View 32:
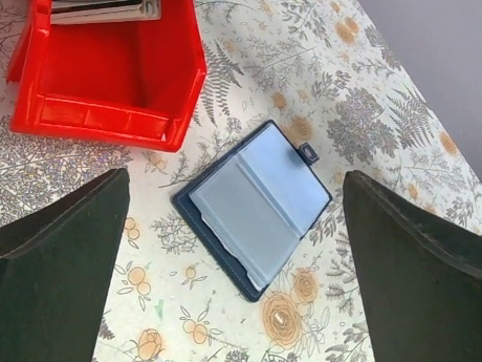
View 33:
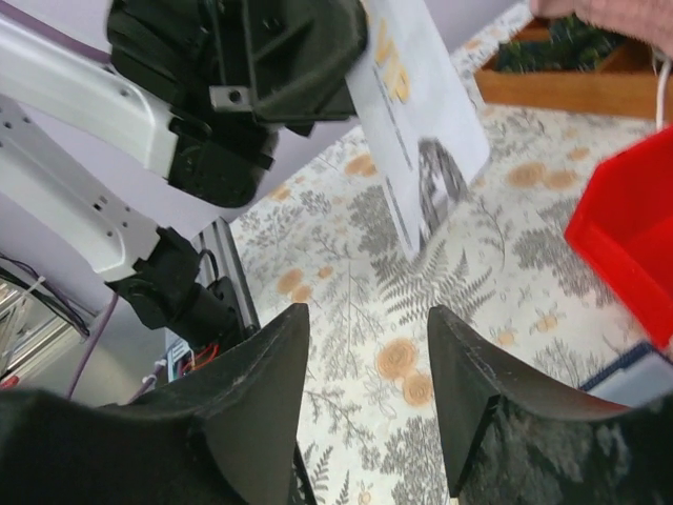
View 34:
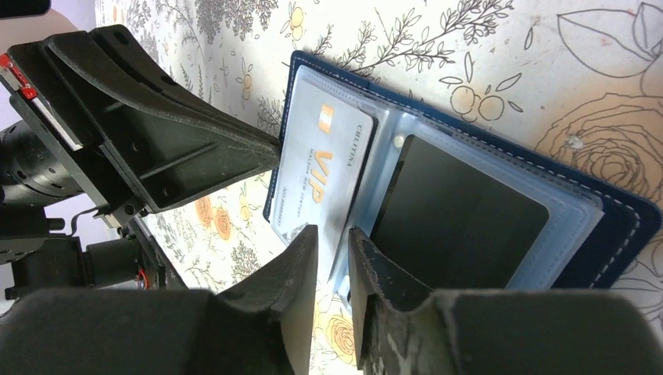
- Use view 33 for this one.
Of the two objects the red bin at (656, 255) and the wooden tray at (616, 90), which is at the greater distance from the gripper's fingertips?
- The wooden tray
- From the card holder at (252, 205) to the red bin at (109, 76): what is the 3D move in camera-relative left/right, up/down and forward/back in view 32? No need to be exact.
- 12 cm to the left, 11 cm up and 1 cm back
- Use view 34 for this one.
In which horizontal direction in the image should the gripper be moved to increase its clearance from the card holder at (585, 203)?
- Left
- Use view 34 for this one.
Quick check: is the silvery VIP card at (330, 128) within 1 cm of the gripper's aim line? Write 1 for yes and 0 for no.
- 0
